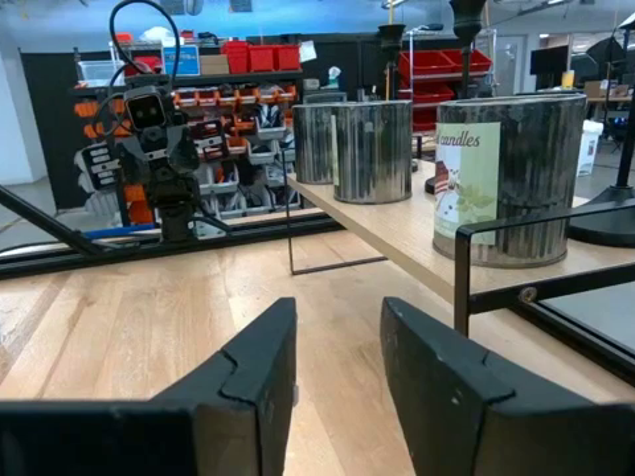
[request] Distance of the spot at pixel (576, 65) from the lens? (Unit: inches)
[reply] Looks like 163.4 in.
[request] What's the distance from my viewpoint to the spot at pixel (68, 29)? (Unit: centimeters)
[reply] About 398.6 cm from the camera.
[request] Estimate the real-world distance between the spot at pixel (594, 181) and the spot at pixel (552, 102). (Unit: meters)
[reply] My estimate is 4.489 m.
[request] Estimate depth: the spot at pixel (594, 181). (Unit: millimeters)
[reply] Approximately 3994 mm.
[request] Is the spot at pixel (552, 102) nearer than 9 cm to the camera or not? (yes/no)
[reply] no
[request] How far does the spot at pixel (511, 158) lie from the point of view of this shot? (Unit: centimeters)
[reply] 22.6 cm.
